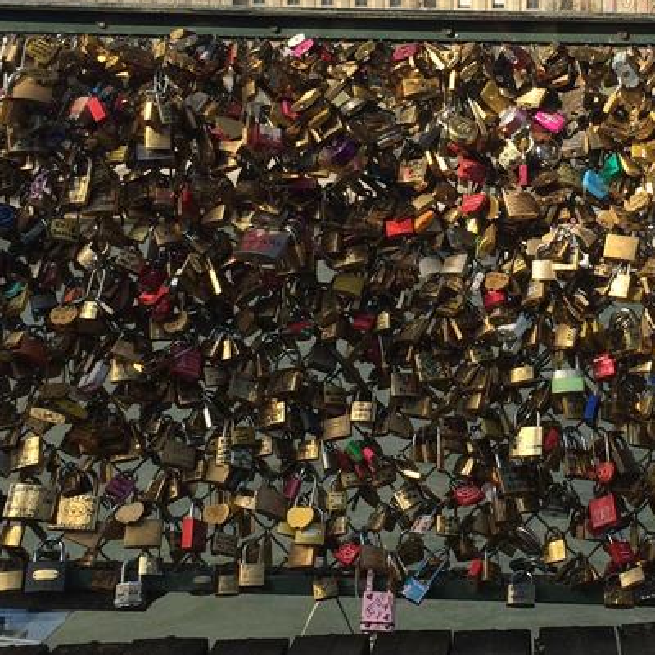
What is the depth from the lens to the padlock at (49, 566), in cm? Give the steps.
Edge pixels: (46, 537), (46, 594)
Actual span across the line of sight: about 13.4 cm
Apparent span = 594 - 537 = 57 px
Focal length: about 1200 px
Depth = focal length * actual span / apparent span = 1200 * 13.4 / 57 = 282.1 cm
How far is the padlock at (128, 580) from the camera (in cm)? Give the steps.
Edge pixels: (132, 557), (135, 612)
Actual span across the line of sight: about 12.7 cm
Apparent span = sqrt((135 - 132)^2 + (612 - 557)^2) = 55 px
Depth = focal length * actual span / apparent span = 1200 * 12.7 / 55 = 277.1 cm
